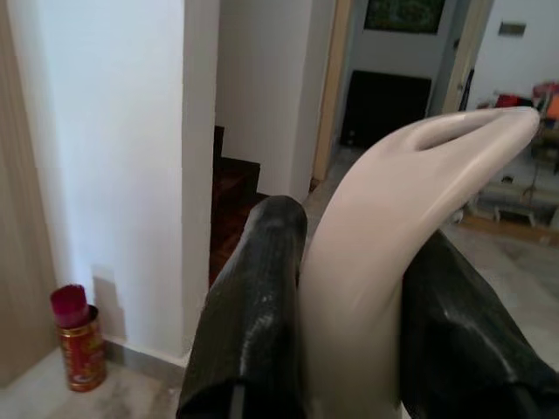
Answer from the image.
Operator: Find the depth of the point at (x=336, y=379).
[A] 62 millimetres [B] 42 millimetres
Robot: [A]
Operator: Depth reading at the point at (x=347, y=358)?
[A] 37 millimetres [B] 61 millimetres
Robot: [B]
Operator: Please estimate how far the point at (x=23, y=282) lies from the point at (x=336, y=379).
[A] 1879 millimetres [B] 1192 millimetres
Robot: [B]
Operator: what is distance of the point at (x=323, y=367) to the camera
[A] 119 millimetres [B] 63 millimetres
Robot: [B]
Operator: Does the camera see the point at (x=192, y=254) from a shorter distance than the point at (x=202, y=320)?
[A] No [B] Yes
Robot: [A]
